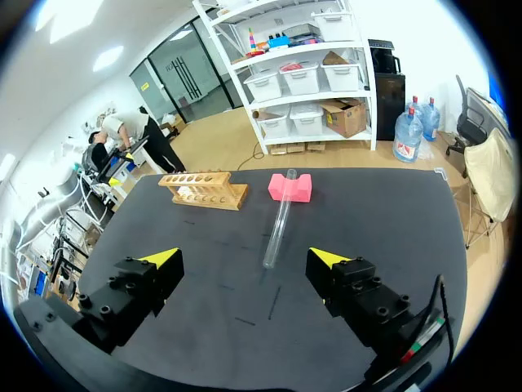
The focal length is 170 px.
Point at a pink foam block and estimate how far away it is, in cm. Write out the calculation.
Location: (302, 185)
Opposite edges: (268, 188), (311, 188)
Apparent span = 311 - 268 = 43 px
Physical span: about 8.5 cm
Distance from the camera = focal length * physical span / apparent span = 170 * 8.5 / 43 = 33.6 cm
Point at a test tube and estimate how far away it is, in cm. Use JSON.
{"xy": [274, 244], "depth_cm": 28.4}
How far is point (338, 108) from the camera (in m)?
1.187
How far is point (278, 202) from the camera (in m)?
0.360
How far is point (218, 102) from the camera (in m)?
3.534
